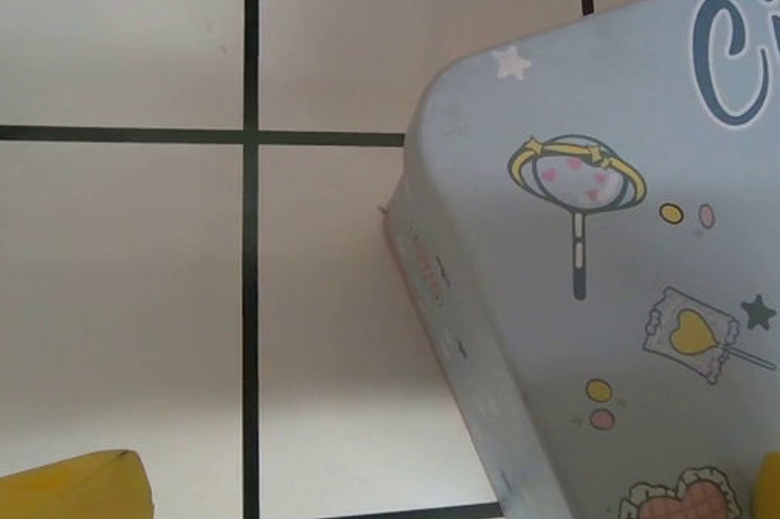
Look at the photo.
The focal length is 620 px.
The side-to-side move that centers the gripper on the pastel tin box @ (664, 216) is 0.034 m right.
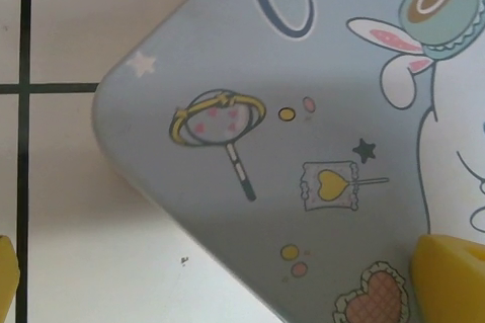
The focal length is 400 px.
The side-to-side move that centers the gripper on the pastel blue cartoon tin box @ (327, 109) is 0.027 m right.
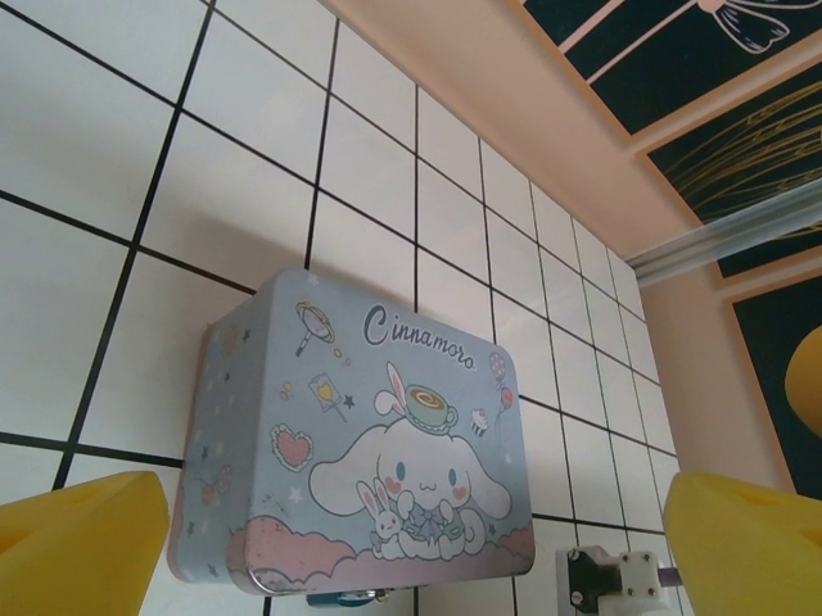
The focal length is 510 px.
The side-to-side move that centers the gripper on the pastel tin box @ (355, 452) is 0.024 m left.
